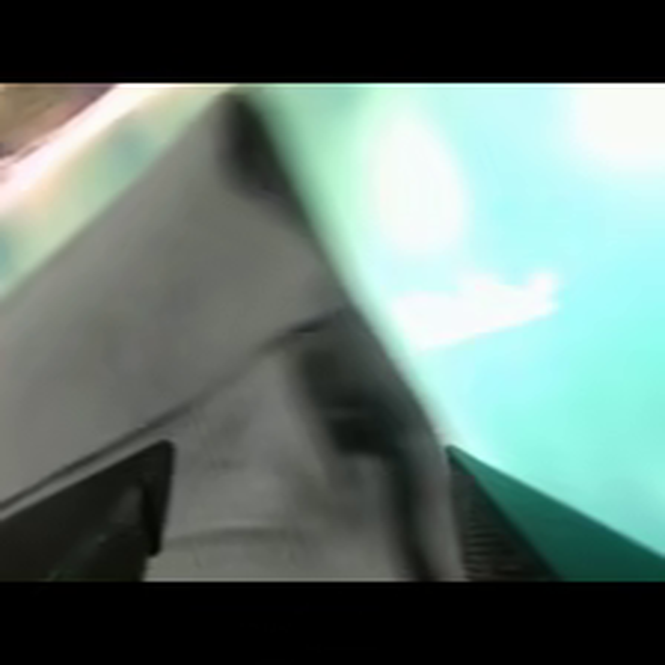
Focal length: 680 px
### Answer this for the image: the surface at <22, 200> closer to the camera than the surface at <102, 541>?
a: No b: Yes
a

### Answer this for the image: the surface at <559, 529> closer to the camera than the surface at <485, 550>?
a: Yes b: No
a

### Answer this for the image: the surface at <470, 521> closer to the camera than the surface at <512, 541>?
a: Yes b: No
b

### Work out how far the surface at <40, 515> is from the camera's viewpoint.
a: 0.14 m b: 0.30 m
a

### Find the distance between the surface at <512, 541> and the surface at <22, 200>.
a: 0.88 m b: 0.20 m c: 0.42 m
b

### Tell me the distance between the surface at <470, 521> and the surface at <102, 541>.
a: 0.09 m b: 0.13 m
a

